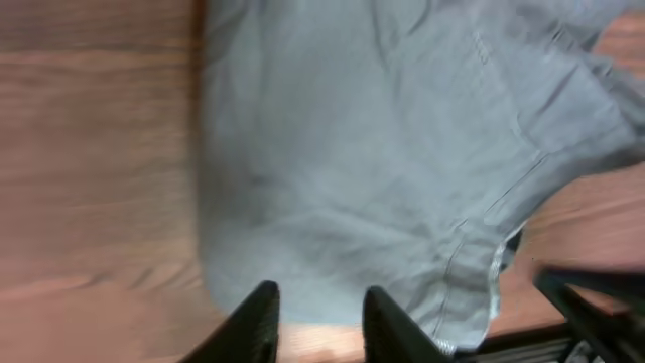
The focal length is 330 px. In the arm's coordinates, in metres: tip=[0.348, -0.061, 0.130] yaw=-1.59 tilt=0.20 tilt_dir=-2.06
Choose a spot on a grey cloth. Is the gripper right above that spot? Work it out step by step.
Grey cloth: pixel (406, 115)
Spot straight below the gripper: (284, 126)
Offset right in the picture: about 0.082 m
Offset up in the picture: about 0.002 m
Picture right, in the arm's axes = (cos(yaw), sin(yaw)) = (cos(-1.59), sin(-1.59)) = (-0.019, -1.000)
Picture up, in the arm's axes = (-sin(yaw), cos(yaw)) = (1.000, -0.019)
Move = offset right * picture right + offset up * picture up = 0.082 * (-0.019, -1.000) + 0.002 * (1.000, -0.019) = (0.000, -0.082) m
Goal = tip + move = (0.348, -0.061) + (0.000, -0.082) = (0.348, -0.143) m
Distance to move = sqrt(0.000^2 + (-0.082)^2) = 0.082 m
Lined up (within 0.02 m)? 0.082 >= 0.02, so no
